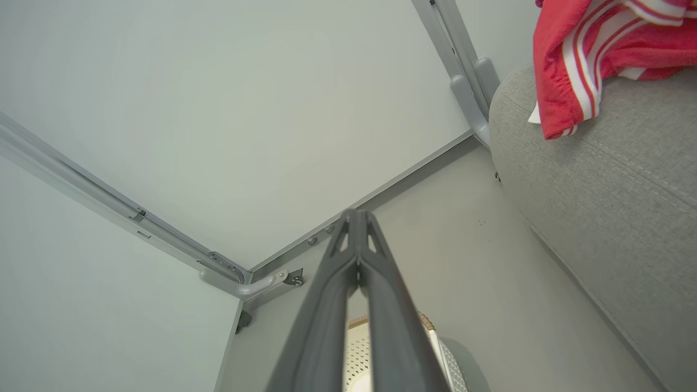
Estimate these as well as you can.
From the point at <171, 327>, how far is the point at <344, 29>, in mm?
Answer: 866 millimeters
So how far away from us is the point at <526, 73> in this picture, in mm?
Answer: 327 millimeters
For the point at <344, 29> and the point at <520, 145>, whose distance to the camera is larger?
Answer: The point at <344, 29>
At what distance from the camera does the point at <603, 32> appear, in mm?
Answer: 213 millimeters
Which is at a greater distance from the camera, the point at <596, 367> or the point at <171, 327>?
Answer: The point at <171, 327>
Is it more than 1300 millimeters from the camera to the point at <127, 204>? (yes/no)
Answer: No
